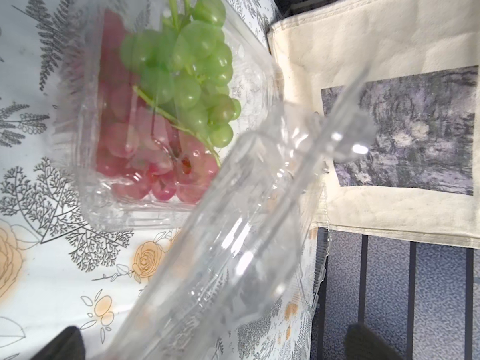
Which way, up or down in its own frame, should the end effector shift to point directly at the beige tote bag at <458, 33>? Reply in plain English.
For pointing at the beige tote bag at <458, 33>, the required vertical shift in the end effector's frame is up.
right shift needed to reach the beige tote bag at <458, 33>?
Yes
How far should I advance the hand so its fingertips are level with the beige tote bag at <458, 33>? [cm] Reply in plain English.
In the gripper's forward direction, the gap from the tips to the beige tote bag at <458, 33> measures 24.3 centimeters.
